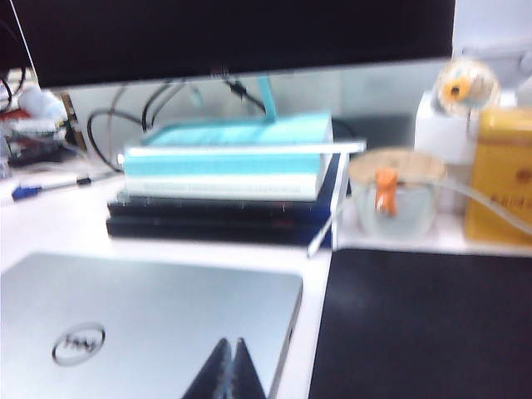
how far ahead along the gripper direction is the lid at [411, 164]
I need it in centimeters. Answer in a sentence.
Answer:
Measured along the approach axis, the fingertips are short of the lid at [411, 164] by 31.6 centimeters.
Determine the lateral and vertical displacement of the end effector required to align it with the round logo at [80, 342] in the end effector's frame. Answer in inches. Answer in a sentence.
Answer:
The in-plane displacement from the gripper axis to the round logo at [80, 342] amounts to 5.8 inches left and 7.0 inches down.
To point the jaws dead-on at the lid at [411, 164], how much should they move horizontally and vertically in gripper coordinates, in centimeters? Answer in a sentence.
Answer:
To center the lid at [411, 164] on the tool axis, the gripper moves 15.7 centimeters right and 10.4 centimeters down.
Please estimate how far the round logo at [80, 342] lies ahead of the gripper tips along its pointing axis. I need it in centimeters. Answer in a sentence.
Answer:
Only counting the approach direction, the round logo at [80, 342] is forward of the fingertip plane by 13.5 centimeters.
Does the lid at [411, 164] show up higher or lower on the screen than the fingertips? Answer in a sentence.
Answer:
In the photo, the lid at [411, 164] appears higher than the fingertips.
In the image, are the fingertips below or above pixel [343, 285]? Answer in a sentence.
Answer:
The fingertips appear below pixel [343, 285] in the image.
